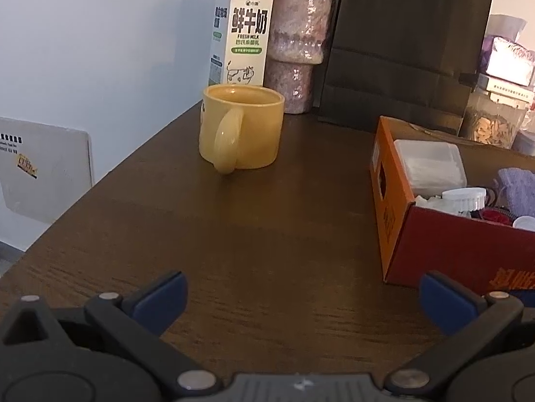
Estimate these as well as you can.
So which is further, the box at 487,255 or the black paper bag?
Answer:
black paper bag
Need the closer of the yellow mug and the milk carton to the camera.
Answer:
yellow mug
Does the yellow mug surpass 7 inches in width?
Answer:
no
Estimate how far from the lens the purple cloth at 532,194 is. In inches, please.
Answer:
13.3
